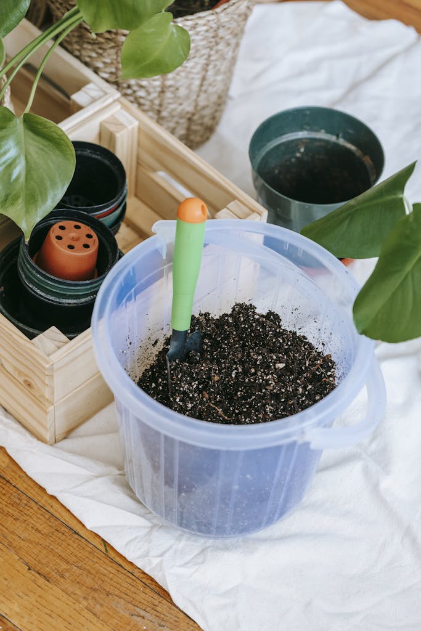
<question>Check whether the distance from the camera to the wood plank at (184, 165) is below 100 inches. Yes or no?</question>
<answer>yes</answer>
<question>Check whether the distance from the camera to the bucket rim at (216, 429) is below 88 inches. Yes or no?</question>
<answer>yes</answer>
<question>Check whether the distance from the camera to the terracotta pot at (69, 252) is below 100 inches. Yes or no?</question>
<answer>yes</answer>
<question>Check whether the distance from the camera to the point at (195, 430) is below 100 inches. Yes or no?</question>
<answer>yes</answer>
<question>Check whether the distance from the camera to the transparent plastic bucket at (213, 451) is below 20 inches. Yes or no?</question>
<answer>no</answer>
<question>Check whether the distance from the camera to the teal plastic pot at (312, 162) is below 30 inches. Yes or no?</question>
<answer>no</answer>
